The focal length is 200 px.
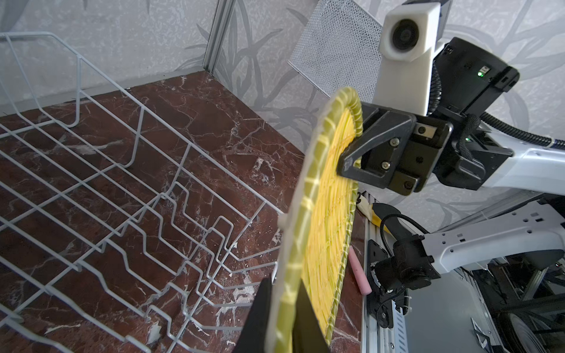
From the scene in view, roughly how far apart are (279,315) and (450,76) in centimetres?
26.7

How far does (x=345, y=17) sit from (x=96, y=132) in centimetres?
60.3

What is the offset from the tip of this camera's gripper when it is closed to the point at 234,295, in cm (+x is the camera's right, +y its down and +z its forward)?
(-7.7, 13.3, 23.0)

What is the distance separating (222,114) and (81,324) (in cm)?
48.7

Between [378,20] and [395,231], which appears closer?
[378,20]

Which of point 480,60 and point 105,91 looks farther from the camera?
point 105,91

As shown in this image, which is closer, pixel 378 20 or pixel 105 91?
pixel 105 91

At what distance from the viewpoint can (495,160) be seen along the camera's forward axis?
0.783ft

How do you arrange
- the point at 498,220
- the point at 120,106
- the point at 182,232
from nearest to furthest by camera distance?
the point at 182,232, the point at 498,220, the point at 120,106

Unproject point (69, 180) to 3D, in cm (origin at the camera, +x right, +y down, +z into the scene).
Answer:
(-31.8, 0.6, 29.7)

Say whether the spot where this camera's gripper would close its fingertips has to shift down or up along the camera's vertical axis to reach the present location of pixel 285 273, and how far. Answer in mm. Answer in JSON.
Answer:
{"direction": "up", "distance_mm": 23}

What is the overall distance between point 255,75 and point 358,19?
1.148 ft

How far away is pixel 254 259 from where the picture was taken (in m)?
0.378

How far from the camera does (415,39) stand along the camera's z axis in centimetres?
15.0

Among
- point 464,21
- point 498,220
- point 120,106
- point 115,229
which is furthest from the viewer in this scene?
point 464,21

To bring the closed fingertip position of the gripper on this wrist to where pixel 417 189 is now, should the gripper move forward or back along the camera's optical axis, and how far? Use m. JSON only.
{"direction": "forward", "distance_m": 0.098}

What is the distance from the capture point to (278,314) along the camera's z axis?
5.9 centimetres

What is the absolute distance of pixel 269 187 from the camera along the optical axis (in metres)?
0.513

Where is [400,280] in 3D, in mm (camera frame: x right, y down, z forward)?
(267, 220, 444)

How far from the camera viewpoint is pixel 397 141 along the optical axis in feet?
0.570

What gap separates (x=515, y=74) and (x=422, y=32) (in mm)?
133

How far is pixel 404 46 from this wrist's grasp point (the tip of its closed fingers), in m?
0.187

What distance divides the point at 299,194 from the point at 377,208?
2.317 ft

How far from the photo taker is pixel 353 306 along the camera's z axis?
0.431 meters

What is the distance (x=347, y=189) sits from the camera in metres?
0.198

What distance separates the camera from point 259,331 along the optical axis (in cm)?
6.3

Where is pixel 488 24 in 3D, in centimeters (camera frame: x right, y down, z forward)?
(47.6, -32.6, 45.7)
